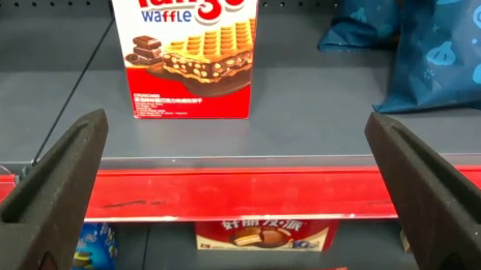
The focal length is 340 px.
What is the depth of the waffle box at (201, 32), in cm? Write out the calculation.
Real size: about 10.5 cm
Opposite edges: (118, 32), (255, 32)
Size in pixels = 255 - 118 = 137 px
Depth = focal length * real size / size in pixels = 340 * 10.5 / 137 = 26.1 cm
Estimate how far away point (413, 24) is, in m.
0.303
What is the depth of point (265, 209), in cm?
26.8
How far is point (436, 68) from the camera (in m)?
0.275
